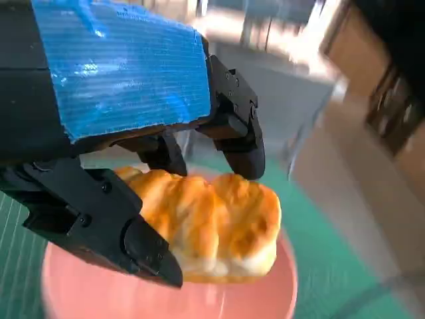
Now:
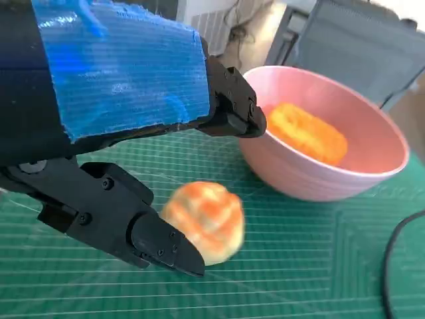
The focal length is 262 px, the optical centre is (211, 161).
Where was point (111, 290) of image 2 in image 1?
out of view
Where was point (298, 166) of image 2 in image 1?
out of view
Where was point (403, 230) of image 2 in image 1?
out of view
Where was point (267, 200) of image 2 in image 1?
out of view
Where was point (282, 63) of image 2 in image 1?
hidden
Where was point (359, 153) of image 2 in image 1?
hidden
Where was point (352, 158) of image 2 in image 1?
hidden
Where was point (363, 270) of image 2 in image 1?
out of view
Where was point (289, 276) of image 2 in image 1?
out of view
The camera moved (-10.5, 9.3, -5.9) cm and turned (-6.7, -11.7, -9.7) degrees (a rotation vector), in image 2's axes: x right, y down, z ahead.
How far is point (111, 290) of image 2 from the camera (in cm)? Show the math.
In image 1: out of view, so can't triangulate
Depth by eye ≈ 19.9 cm
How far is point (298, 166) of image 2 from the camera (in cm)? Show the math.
In image 1: out of view, so can't triangulate
Depth by eye ≈ 23.0 cm
